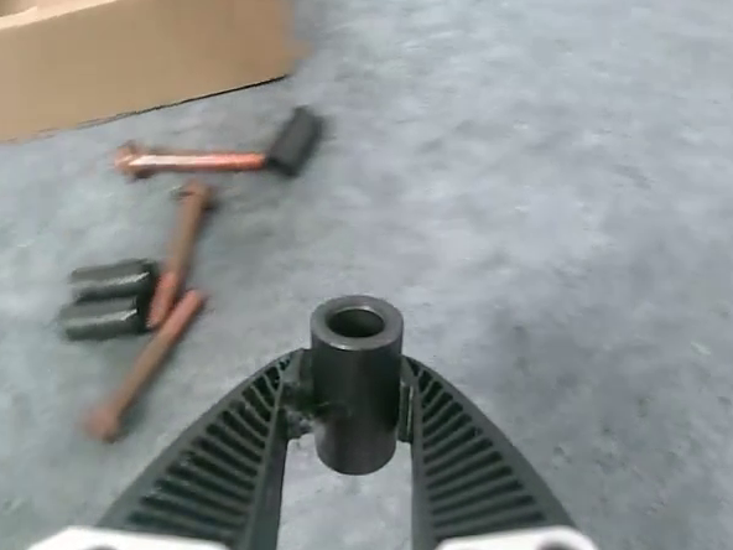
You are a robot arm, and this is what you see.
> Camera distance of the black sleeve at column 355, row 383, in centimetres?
Looks like 10.5 centimetres.
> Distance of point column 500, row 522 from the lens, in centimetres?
Looks like 8.1 centimetres.
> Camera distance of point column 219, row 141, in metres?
It's 0.301 metres away.
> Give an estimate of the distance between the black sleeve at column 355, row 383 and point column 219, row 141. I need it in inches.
Approximately 9.0 inches.
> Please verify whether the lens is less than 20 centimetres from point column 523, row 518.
Yep
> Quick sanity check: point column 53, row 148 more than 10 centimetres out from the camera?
Yep
